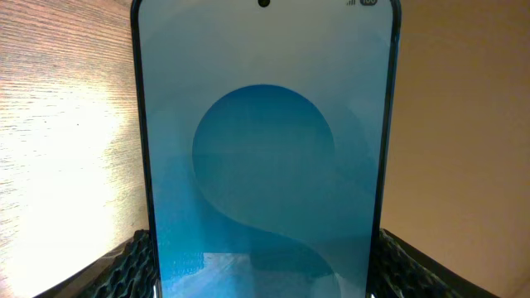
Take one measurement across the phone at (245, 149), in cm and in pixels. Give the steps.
Actual size ~ 7.5 cm
Endpoints: (142, 149), (386, 149)
Size in pixels = 386 - 142 = 244 px
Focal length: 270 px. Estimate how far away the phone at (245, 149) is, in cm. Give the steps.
Distance from the camera = focal length * actual size / size in pixels = 270 * 7.5 / 244 = 8.3 cm
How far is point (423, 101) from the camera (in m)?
0.772
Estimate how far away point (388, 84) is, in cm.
7.9
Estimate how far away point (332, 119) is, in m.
0.081
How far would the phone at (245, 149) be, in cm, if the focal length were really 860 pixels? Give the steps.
Distance from the camera = focal length * actual size / size in pixels = 860 * 7.5 / 244 = 26.4 cm
